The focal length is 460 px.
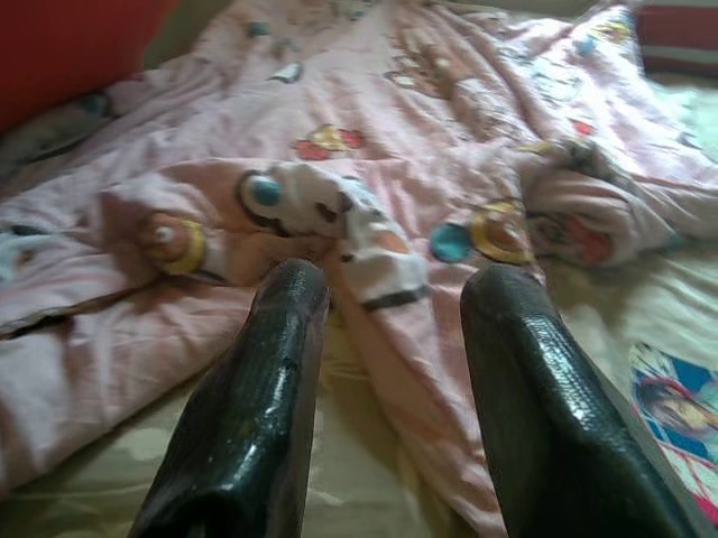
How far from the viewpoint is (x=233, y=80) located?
655 mm

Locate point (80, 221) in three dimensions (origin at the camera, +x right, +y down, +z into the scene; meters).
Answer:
(-0.245, -0.047, 0.393)

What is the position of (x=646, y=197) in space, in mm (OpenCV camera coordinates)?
(310, -84, 481)

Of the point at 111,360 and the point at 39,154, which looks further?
the point at 39,154

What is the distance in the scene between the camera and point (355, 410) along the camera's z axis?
1.089 feet

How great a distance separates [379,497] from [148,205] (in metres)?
0.283

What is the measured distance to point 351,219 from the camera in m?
0.346

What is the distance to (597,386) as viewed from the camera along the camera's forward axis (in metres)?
0.061

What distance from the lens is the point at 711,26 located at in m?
0.834

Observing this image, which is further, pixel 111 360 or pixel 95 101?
pixel 95 101

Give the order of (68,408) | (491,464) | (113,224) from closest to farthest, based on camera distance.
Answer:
(491,464)
(68,408)
(113,224)

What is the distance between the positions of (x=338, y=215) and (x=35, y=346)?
228mm

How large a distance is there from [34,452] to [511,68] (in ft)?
2.665

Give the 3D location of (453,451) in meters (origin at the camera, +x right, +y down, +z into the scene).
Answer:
(0.060, 0.114, 0.290)

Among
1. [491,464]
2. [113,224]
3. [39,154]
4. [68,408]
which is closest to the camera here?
[491,464]

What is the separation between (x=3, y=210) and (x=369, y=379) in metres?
0.359

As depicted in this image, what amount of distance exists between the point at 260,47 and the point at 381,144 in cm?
32.5

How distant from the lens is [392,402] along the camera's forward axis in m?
0.314

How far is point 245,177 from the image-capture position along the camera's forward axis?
376 millimetres

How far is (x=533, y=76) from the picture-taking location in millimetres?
788

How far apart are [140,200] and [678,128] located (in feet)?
2.331

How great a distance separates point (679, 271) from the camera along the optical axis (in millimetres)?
467

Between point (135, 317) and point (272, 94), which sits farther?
point (272, 94)
